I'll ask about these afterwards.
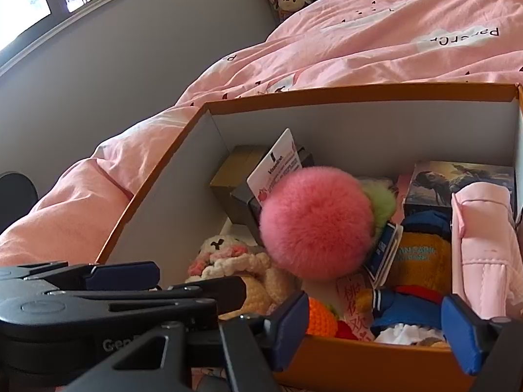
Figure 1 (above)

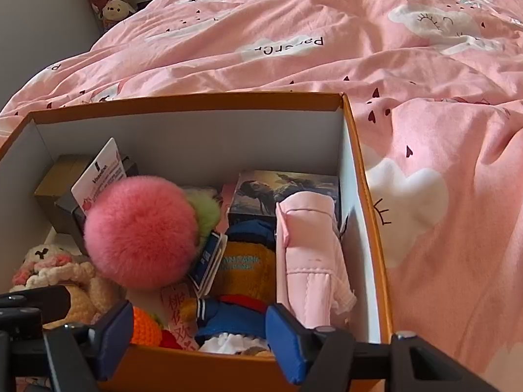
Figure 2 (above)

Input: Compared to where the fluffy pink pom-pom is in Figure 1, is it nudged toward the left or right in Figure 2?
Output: Left
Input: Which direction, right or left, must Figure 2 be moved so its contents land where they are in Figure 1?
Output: Right
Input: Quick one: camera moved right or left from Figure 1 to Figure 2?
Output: Right
